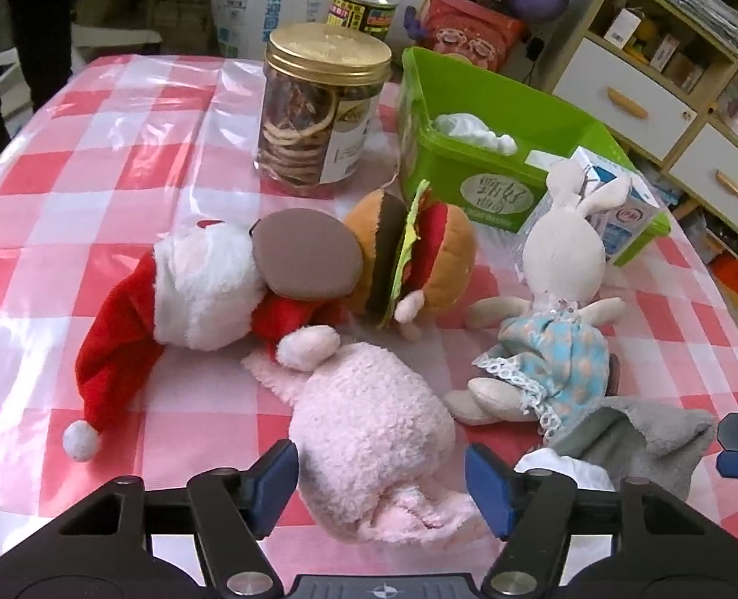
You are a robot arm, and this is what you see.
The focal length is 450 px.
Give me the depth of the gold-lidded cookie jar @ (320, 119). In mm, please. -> ~268 mm
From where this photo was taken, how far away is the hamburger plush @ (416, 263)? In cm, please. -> ~22 cm
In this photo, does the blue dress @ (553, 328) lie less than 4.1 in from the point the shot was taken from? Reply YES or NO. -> NO
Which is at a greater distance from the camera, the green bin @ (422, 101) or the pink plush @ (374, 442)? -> the green bin
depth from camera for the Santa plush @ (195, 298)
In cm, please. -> ~18 cm
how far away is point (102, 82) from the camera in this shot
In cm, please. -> ~36 cm
